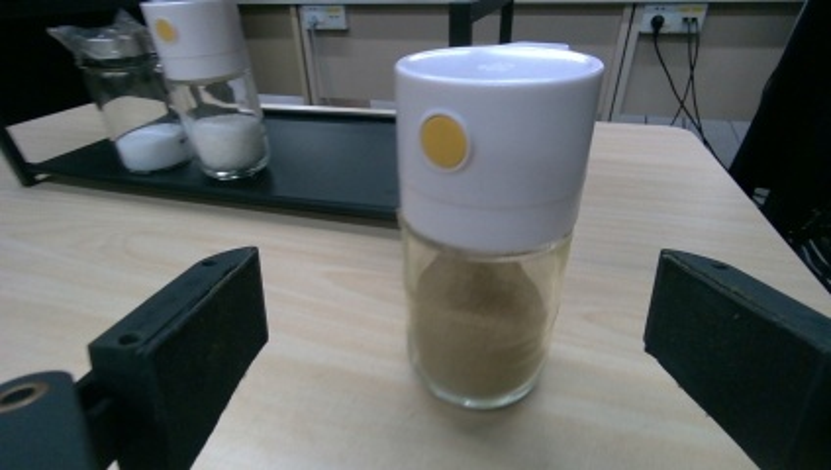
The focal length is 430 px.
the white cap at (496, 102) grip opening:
54 millimeters
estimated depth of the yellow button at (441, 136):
111 millimeters
